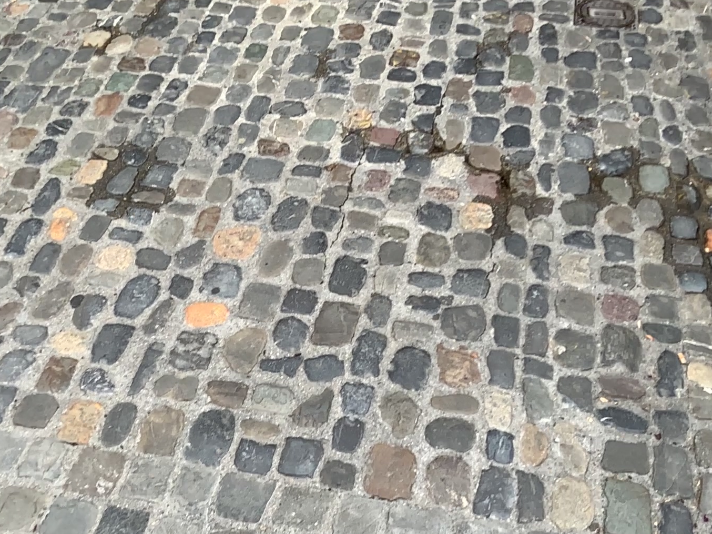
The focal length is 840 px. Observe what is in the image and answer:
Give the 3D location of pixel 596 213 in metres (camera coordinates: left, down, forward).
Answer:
(-0.63, -0.14, 2.21)

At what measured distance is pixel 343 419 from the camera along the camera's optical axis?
1.74 metres

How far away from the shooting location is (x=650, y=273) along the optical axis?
2059 millimetres

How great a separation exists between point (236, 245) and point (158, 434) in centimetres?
58

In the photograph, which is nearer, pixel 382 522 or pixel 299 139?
pixel 382 522

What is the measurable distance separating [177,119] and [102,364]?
0.94 metres

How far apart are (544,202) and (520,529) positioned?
0.97 metres

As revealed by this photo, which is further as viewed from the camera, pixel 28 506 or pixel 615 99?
pixel 615 99

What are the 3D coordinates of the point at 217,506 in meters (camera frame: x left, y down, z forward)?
(0.27, 0.46, 1.59)

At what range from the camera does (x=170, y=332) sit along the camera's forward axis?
1900 millimetres

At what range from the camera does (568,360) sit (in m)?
1.86

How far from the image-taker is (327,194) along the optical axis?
2.26 m

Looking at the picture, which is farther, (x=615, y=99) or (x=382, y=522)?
(x=615, y=99)

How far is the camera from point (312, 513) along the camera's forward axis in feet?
5.19

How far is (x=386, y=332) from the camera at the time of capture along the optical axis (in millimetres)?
1907

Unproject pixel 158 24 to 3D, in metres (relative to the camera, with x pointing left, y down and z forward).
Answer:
(0.69, -0.84, 2.92)

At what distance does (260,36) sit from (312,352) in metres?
1.40

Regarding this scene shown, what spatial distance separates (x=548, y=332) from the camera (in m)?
1.91

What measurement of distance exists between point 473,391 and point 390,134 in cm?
94

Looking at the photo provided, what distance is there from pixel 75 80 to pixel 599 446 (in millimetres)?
1948

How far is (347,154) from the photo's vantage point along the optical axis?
2387 millimetres
